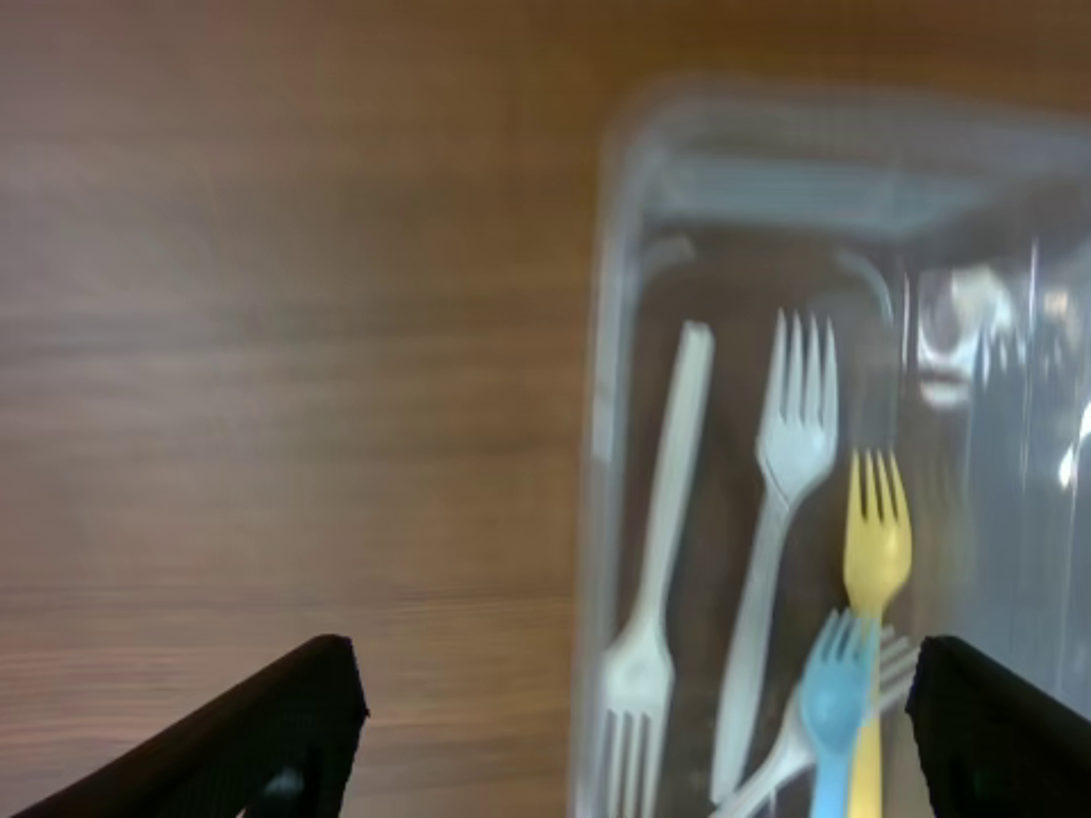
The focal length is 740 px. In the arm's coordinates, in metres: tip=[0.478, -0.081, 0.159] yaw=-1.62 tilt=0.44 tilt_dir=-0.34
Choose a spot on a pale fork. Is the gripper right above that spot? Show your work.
Pale fork: at (792, 753)
Going straight down, the gripper lands at: (578, 489)
Offset right in the picture ≈ 0.082 m
Offset up in the picture ≈ -0.101 m
Picture right, in the arm's axes = (cos(yaw), sin(yaw)) = (cos(-1.62), sin(-1.62)) = (-0.049, -0.999)
Picture up, in the arm's axes = (-sin(yaw), cos(yaw)) = (0.999, -0.049)
Move = offset right * picture right + offset up * picture up = 0.082 * (-0.049, -0.999) + (-0.101) * (0.999, -0.049) = (-0.105, -0.077) m
Goal = tip + move = (0.478, -0.081) + (-0.105, -0.077) = (0.373, -0.158) m
Length of the move = sqrt((-0.105)^2 + (-0.077)^2) = 0.130 m
Lined up (within 0.02 m)? 0.130 >= 0.02, so no
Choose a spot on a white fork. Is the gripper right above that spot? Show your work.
White fork: at (803, 394)
Going straight down, the gripper lands at: (578, 489)
Offset right in the picture ≈ 0.081 m
Offset up in the picture ≈ 0.034 m
Picture right, in the arm's axes = (cos(yaw), sin(yaw)) = (cos(-1.62), sin(-1.62)) = (-0.049, -0.999)
Picture up, in the arm's axes = (-sin(yaw), cos(yaw)) = (0.999, -0.049)
Move = offset right * picture right + offset up * picture up = 0.081 * (-0.049, -0.999) + 0.034 * (0.999, -0.049) = (0.030, -0.083) m
Goal = tip + move = (0.478, -0.081) + (0.030, -0.083) = (0.508, -0.164) m
Length of the move = sqrt(0.030^2 + (-0.083)^2) = 0.088 m
Lined up (within 0.02 m)? 0.088 >= 0.02, so no
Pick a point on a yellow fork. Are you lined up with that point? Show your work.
Yellow fork: at (878, 519)
Going straight down, the gripper lands at: (578, 489)
Offset right in the picture ≈ 0.109 m
Offset up in the picture ≈ -0.011 m
Picture right, in the arm's axes = (cos(yaw), sin(yaw)) = (cos(-1.62), sin(-1.62)) = (-0.049, -0.999)
Picture up, in the arm's axes = (-sin(yaw), cos(yaw)) = (0.999, -0.049)
Move = offset right * picture right + offset up * picture up = 0.109 * (-0.049, -0.999) + (-0.011) * (0.999, -0.049) = (-0.016, -0.108) m
Goal = tip + move = (0.478, -0.081) + (-0.016, -0.108) = (0.462, -0.189) m
Length of the move = sqrt((-0.016)^2 + (-0.108)^2) = 0.109 m
Lined up (within 0.02 m)? 0.109 >= 0.02, so no
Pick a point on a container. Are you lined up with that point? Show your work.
Container: at (928, 219)
Going straight down, the gripper lands at: (578, 489)
Offset right in the picture ≈ 0.128 m
Offset up in the picture ≈ 0.099 m
Picture right, in the arm's axes = (cos(yaw), sin(yaw)) = (cos(-1.62), sin(-1.62)) = (-0.049, -0.999)
Picture up, in the arm's axes = (-sin(yaw), cos(yaw)) = (0.999, -0.049)
Move = offset right * picture right + offset up * picture up = 0.128 * (-0.049, -0.999) + 0.099 * (0.999, -0.049) = (0.093, -0.133) m
Goal = tip + move = (0.478, -0.081) + (0.093, -0.133) = (0.571, -0.214) m
Length of the move = sqrt(0.093^2 + (-0.133)^2) = 0.162 m
Lined up (within 0.02 m)? 0.162 >= 0.02, so no
